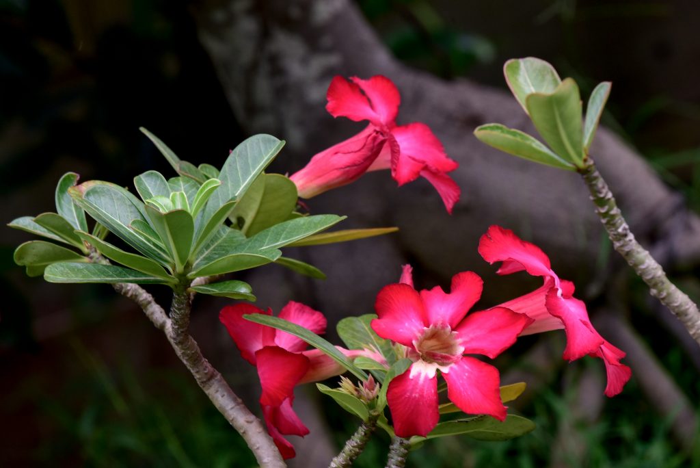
Input: Measure the width of the flower center at column 439, row 345 from the image. Measure in meters.
Output: 0.020 meters.
Input: How big is the rosette of leaves at column 178, row 225 along its longest side in meters?
Output: 0.149 meters.
Input: Estimate the distance from the camera to the rosette of leaves at column 178, row 225. Measure in meters.
Output: 0.422 meters.
